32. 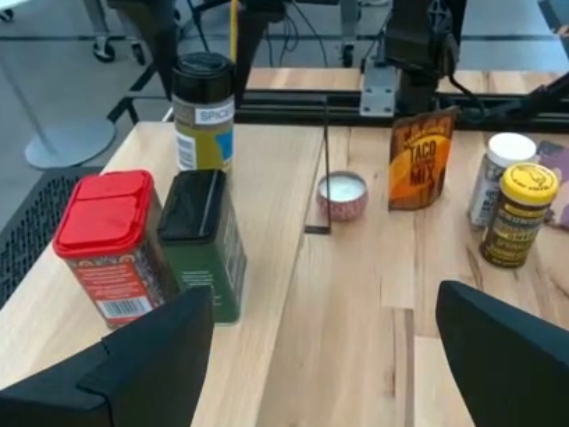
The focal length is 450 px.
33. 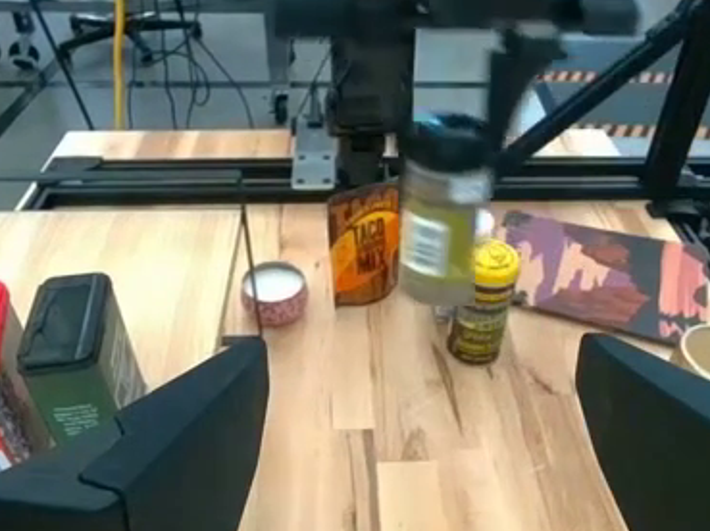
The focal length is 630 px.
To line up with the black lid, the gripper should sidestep left.
